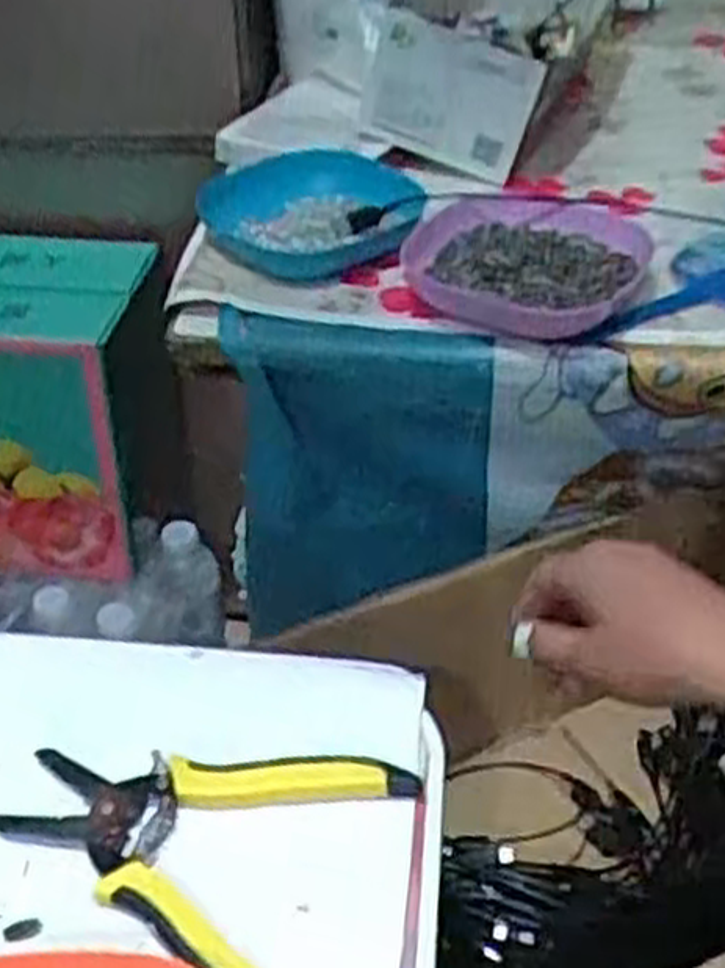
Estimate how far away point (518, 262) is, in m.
0.754
